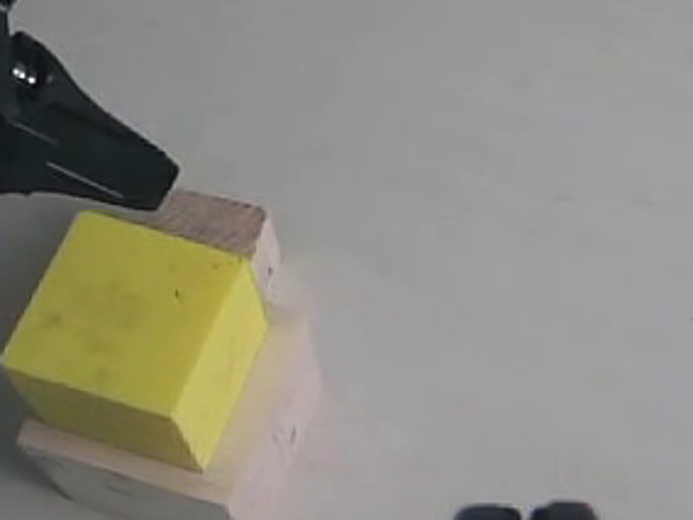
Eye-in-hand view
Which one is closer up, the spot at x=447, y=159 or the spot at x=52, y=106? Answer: spot at x=52, y=106
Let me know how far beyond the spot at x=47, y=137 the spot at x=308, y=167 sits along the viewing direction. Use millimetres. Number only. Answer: 168
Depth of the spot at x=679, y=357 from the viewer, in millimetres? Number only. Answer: 534
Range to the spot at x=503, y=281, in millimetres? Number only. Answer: 559
